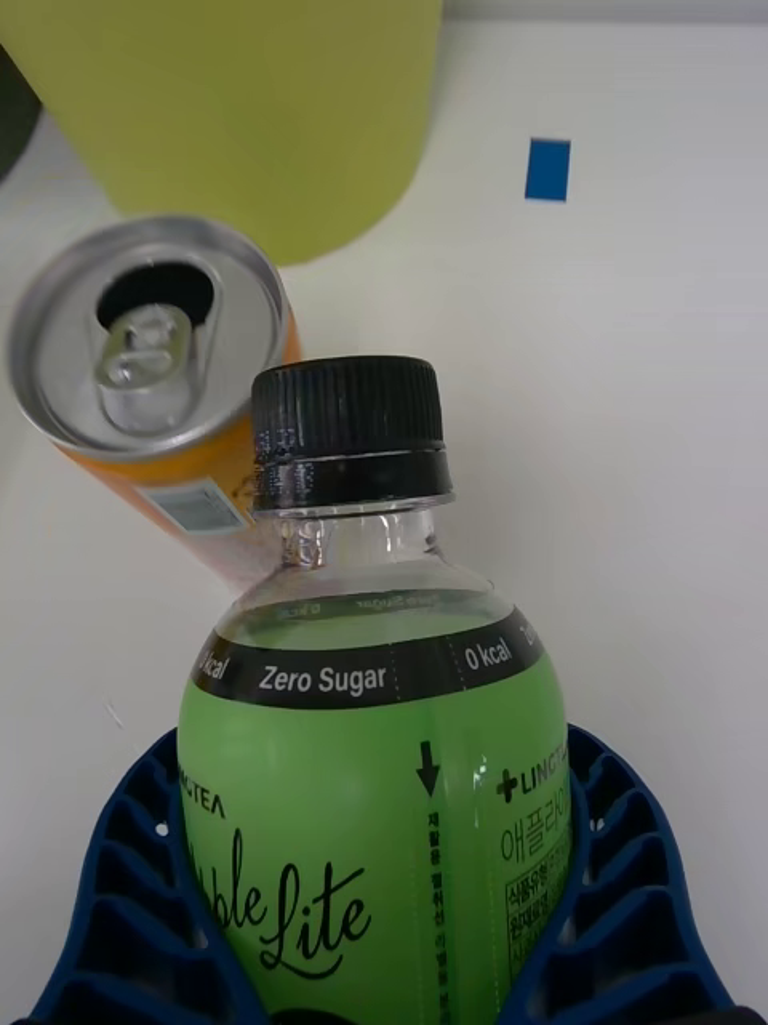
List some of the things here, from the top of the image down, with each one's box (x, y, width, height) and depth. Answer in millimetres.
- yellow-green container: [0, 0, 442, 263], 219 mm
- blue rectangular sticker: [525, 139, 46, 63], 283 mm
- orange soda can: [8, 216, 293, 369], 107 mm

